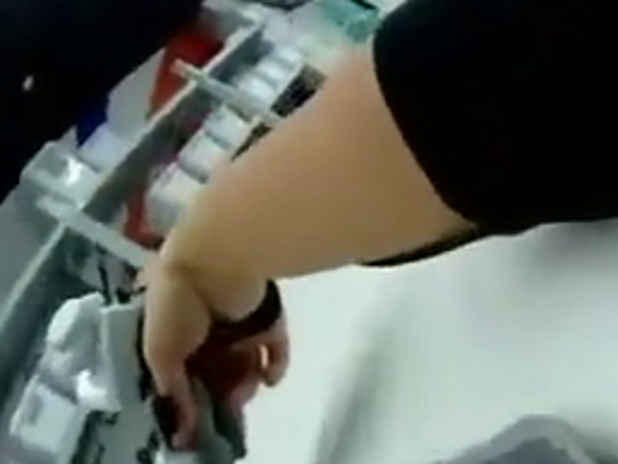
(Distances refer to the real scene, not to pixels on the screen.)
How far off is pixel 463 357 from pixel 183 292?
0.159 metres

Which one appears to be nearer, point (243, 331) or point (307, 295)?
point (243, 331)

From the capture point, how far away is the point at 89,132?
12.079 feet

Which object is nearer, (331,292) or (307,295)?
(331,292)

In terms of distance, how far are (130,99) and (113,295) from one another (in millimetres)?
1873

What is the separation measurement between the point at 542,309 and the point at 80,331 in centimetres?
27.7

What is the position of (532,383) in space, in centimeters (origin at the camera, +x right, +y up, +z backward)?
(8.3, -5.8, -17.4)

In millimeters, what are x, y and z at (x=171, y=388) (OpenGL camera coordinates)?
(-89, -90, -299)

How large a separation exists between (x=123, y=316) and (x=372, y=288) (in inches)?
8.64

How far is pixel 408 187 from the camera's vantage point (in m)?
0.177

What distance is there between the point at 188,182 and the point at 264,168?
2.905 m

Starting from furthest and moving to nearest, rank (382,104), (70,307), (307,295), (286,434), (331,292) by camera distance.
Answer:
(307,295)
(331,292)
(286,434)
(70,307)
(382,104)

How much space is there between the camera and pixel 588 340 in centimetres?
15.7

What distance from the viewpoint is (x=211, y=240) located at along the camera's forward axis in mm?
266

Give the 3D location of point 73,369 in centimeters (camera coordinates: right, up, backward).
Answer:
(-16.4, -8.1, -31.0)

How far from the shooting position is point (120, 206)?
324.1 cm

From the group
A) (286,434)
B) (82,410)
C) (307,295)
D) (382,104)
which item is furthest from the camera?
(82,410)

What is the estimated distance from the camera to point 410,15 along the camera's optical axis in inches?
6.24

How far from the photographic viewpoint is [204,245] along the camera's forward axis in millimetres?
271

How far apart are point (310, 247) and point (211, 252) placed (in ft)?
0.223

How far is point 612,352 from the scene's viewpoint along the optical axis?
0.143 m

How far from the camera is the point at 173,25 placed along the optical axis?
4.590m

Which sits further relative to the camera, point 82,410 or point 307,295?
point 82,410
